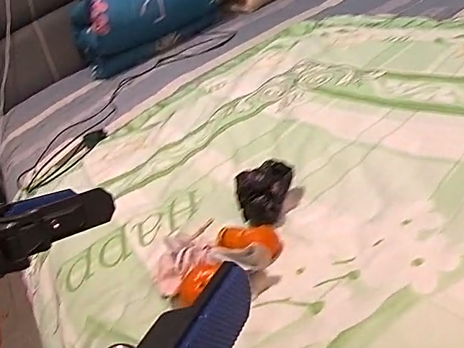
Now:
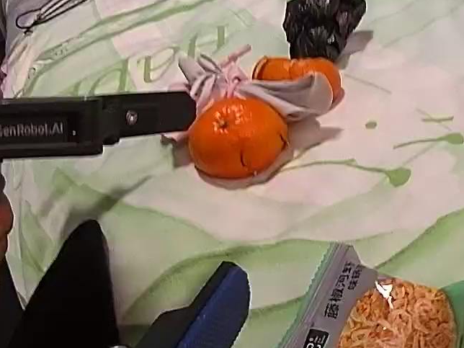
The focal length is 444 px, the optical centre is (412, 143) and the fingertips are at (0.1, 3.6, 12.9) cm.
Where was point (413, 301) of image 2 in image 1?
out of view
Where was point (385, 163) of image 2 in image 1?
[308, 298]
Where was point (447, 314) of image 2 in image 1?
out of view
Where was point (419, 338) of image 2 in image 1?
out of view
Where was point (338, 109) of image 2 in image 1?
[278, 261]
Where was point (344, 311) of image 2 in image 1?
out of view
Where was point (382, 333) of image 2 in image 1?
out of view
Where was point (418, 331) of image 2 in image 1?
out of view
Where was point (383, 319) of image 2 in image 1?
out of view
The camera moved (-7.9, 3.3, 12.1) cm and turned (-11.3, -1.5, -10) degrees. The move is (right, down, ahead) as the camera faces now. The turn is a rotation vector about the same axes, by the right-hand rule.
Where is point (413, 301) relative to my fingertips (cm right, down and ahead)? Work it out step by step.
Same point in image 1: out of view, so can't triangulate
Depth: about 14.1 cm
Right of the camera: about 0.0 cm
Down from the camera: about 5.3 cm
Offset = (right, down, depth) - fingertips = (0.0, 5.3, 14.1) - (0.1, 3.6, 12.9) = (-0.1, 1.7, 1.2) cm
Between the fingers? no
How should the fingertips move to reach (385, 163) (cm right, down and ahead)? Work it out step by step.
Same point in image 1: (308, 298)
Lens distortion: too large to triangulate
Depth: about 25.7 cm
Right of the camera = (x - centre x) * depth / focal length = (385 - 412) * 25.7 / 444 = -1.6 cm
Down from the camera = (y - centre y) * depth / focal length = (163 - 143) * 25.7 / 444 = 1.2 cm
Offset = (right, down, depth) - fingertips = (-1.6, 1.2, 25.7) - (0.1, 3.6, 12.9) = (-1.7, -2.4, 12.8) cm
Between the fingers? no
